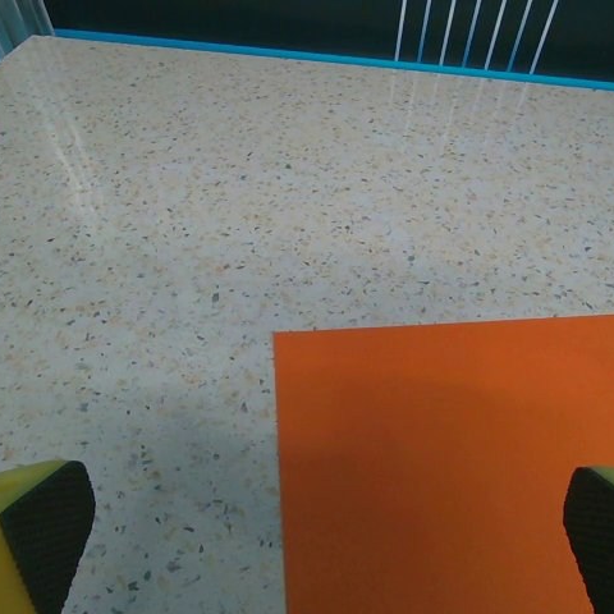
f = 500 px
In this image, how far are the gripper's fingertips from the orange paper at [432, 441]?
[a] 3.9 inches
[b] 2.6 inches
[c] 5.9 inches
a
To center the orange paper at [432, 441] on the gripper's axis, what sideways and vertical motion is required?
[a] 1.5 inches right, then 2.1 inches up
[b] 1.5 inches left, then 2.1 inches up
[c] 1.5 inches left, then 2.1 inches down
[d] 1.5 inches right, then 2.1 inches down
d
